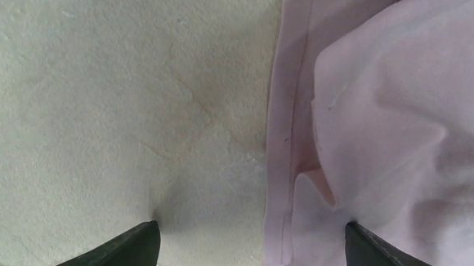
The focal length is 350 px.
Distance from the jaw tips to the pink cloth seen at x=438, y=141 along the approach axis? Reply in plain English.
Only counting the approach direction, the pink cloth seen at x=438, y=141 is forward of the fingertip plane by 0.7 centimeters.

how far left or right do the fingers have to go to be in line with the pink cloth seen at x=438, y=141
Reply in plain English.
Seen from the wrist camera, the pink cloth seen at x=438, y=141 is offset from the fingertips by 6.6 centimeters to the right.

